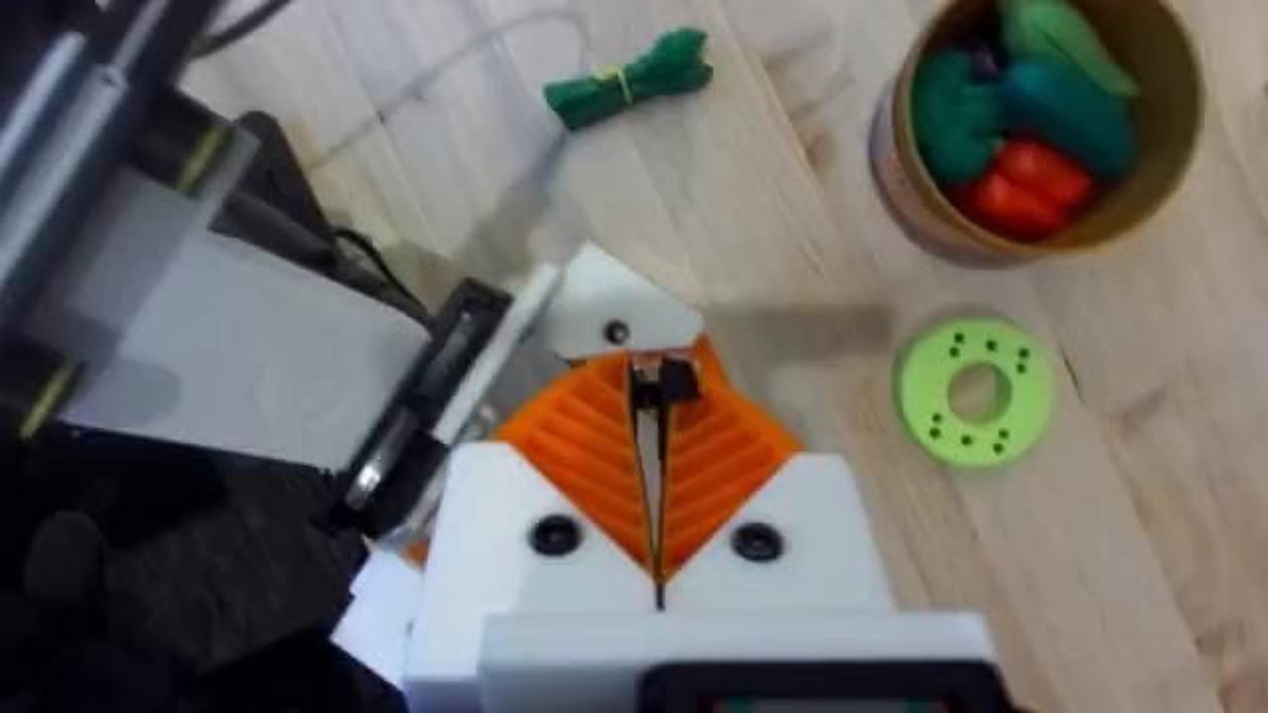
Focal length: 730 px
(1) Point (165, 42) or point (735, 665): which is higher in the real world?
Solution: point (735, 665)
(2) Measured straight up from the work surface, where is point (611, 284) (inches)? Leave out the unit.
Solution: 7.6
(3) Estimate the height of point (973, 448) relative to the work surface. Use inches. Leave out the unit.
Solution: 0.8
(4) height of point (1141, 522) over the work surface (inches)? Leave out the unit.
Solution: 0.0
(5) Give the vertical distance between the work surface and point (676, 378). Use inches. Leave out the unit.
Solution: 11.6
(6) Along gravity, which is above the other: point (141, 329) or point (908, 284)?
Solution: point (141, 329)
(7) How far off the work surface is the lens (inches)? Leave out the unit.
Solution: 17.8
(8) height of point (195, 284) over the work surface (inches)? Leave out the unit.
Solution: 10.8
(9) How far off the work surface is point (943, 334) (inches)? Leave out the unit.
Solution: 0.7
